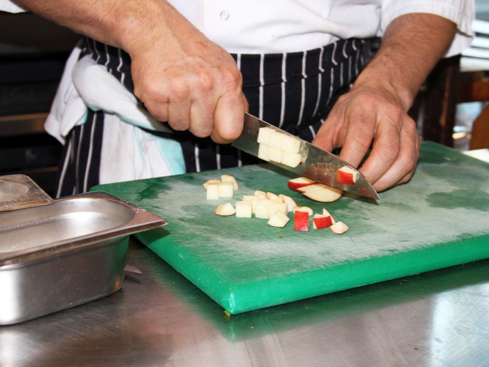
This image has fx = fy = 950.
Is the chef knife more than 0.23 feet wide, edge to edge? Format: JSON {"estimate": false}
What's the distance from my viewpoint to the chef knife (feet)? Format: JSON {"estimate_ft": 3.8}
